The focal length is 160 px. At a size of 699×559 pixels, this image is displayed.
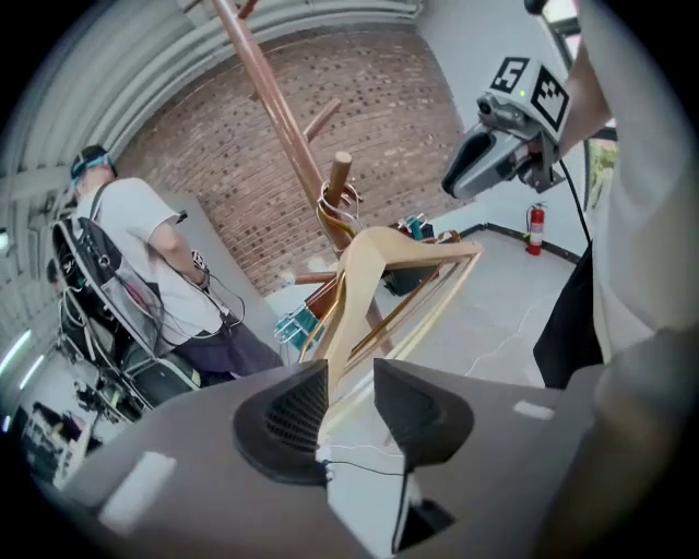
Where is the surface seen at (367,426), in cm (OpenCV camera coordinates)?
(9.5, 75.7, 67.0)

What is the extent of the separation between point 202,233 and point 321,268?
41.54 inches

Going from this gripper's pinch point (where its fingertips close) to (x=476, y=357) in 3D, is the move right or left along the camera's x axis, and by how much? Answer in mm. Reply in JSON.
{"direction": "right", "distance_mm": 712}

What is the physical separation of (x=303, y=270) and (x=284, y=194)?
697 millimetres

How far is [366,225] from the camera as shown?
1485mm

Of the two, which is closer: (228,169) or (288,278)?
(228,169)

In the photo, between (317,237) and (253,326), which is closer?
(253,326)

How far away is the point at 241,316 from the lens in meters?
1.07

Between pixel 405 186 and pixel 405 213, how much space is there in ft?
0.85

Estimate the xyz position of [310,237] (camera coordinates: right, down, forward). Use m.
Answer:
(-0.339, -0.361, 1.431)

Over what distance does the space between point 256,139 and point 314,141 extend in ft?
1.52

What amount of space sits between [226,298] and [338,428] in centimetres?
106.9

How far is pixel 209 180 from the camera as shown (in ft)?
3.29

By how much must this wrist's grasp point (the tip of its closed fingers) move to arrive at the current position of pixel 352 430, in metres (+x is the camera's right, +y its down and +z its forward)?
(0.010, 0.738, 0.562)

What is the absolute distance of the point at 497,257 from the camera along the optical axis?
1.24 metres

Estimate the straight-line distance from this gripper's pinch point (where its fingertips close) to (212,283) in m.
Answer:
1.20

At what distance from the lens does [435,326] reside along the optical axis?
1.01m

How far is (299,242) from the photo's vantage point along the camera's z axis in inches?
56.36

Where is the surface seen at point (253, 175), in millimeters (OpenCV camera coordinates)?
(-755, -821, 1088)

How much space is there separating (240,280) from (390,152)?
1.71 meters

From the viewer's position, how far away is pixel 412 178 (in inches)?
53.60

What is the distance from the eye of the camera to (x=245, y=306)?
1.18 meters

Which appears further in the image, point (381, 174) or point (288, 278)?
point (288, 278)

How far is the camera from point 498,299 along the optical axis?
936 millimetres

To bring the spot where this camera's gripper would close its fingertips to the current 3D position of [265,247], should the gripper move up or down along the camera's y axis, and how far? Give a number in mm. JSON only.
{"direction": "up", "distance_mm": 327}
